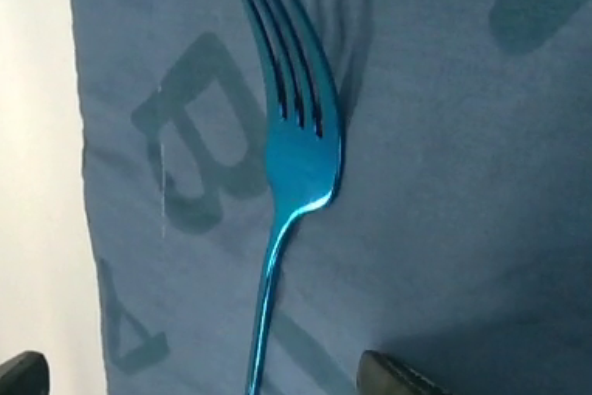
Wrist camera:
**Say whether the blue fork is less than 10 centimetres from the pincer tips. Write 1 for yes and 0 for no.**
1

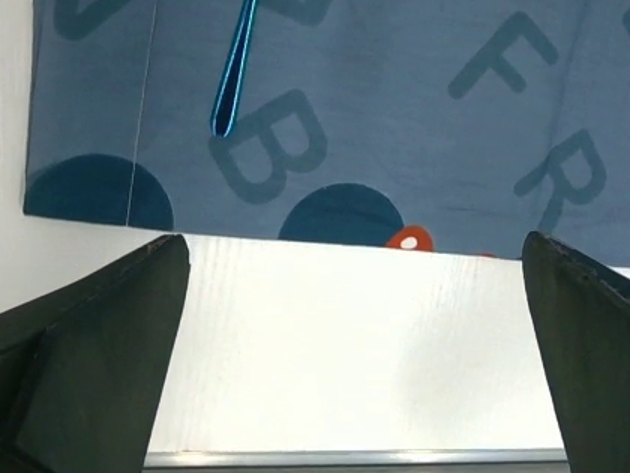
**Say whether the shiny blue utensil is less than 10 centimetres from the pincer tips. Write 1 for yes and 0 for no.**
0

